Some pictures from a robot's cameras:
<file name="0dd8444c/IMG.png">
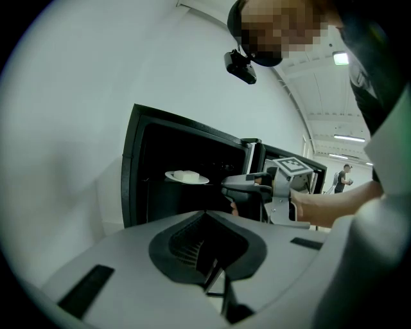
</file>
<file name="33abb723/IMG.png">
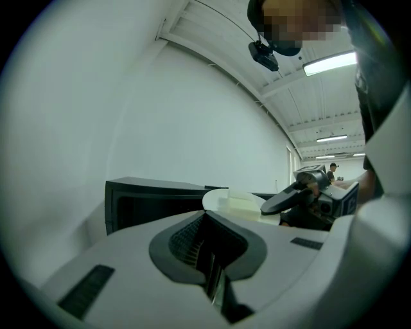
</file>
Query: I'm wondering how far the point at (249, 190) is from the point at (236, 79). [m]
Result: 1.831 m
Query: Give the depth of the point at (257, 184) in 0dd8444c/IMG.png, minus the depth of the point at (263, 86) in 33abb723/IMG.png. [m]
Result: -1.240 m
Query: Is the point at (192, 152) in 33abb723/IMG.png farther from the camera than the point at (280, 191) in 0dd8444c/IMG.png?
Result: yes
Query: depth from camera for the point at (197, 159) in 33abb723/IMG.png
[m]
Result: 0.934 m
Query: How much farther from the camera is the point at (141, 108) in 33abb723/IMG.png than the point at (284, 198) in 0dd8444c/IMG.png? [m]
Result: 0.536 m
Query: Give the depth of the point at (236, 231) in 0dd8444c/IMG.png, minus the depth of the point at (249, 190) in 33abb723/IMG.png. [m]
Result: -1.269 m
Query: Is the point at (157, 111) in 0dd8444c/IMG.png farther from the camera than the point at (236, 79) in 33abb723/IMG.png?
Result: no
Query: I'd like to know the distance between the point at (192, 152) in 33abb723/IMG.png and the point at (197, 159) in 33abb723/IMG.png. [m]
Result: 0.085 m
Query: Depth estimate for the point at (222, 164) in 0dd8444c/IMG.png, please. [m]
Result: 0.371 m
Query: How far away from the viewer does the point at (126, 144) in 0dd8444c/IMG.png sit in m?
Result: 0.173 m
